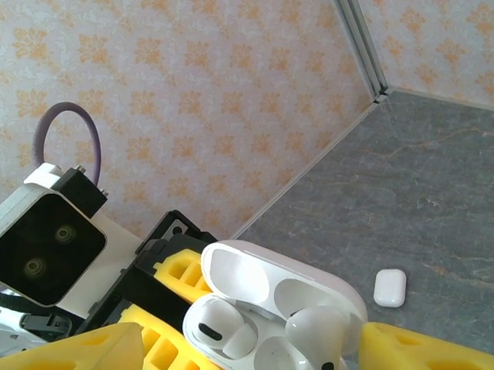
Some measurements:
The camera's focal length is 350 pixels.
the earbud at [221, 328] width ... 1.5 cm
the earbud at [221, 328] longest visible dimension ... 2.1 cm
the white charging case at [269, 285] to the earbud at [221, 328] dist ... 2.0 cm
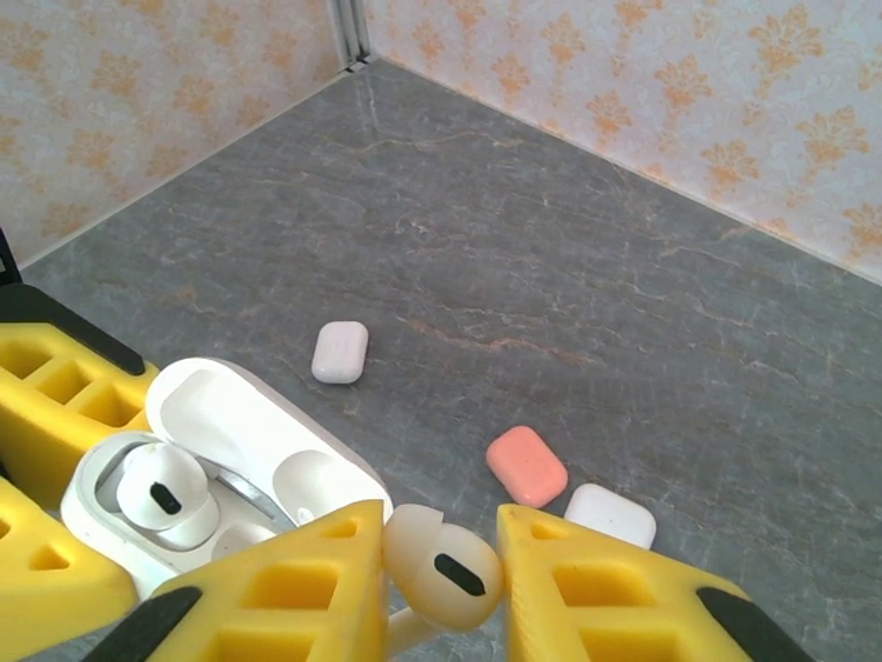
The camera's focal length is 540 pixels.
the pink case at [525, 465] width ... 5.7 cm
the pink case at [525, 465] to the white charging case at [210, 407] dist ... 31.4 cm
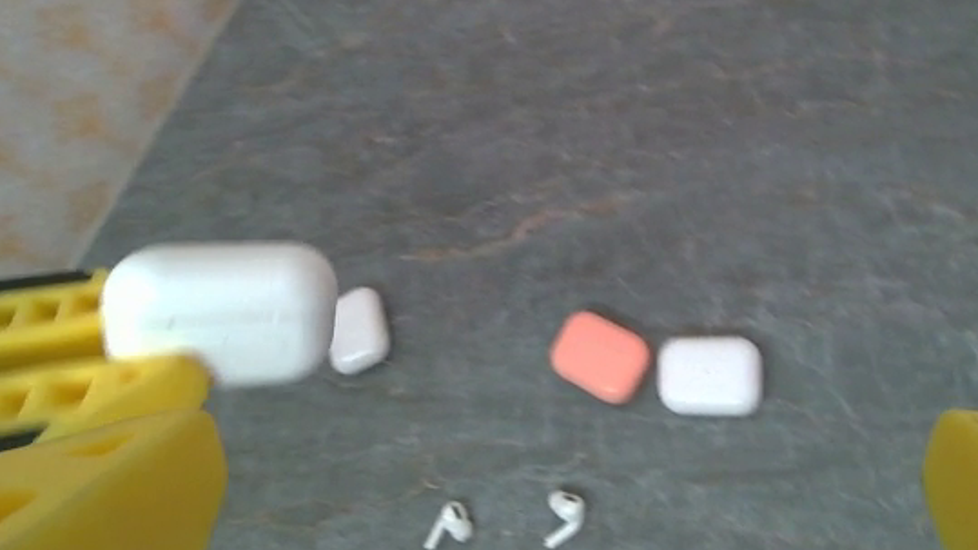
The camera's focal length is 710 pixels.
the white charging case at [249, 307] width ... 3.9 cm
the white charging case at [249, 307] to the earbud at [565, 503] dist ... 28.0 cm
